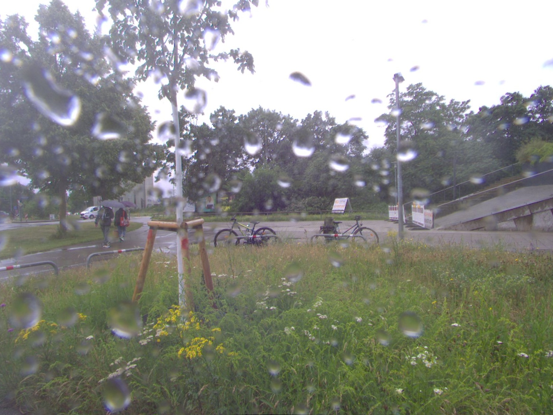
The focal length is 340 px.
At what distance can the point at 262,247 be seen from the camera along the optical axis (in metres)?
8.56

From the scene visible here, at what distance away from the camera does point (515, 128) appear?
115ft

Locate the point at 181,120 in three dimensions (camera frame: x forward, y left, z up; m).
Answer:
(3.32, 0.93, 0.81)

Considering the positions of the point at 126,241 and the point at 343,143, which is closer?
the point at 126,241

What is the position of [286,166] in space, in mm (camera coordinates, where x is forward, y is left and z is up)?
(48444, -1393, 5550)

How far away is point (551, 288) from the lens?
14.5 feet

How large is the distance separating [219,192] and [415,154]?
2616cm

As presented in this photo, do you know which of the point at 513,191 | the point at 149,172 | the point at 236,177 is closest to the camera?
the point at 513,191

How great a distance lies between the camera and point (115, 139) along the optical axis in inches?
674

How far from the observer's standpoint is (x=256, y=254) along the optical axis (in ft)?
25.3

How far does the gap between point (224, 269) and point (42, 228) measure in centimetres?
2463

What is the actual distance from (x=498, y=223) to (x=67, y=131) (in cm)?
1829

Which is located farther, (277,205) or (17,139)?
(277,205)

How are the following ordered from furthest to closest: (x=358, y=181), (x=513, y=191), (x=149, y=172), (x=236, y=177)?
(x=236, y=177)
(x=358, y=181)
(x=149, y=172)
(x=513, y=191)

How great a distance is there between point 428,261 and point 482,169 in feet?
117

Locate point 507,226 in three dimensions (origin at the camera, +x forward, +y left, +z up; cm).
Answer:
(1388, -930, -73)

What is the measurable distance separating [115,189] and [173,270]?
26204 millimetres

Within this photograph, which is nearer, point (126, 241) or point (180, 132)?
point (180, 132)

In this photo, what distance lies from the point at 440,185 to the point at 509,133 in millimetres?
7854

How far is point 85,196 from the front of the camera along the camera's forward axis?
28.5 m

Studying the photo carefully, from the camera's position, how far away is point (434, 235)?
43.6 feet

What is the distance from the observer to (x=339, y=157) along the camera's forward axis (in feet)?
149

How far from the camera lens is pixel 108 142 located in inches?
744
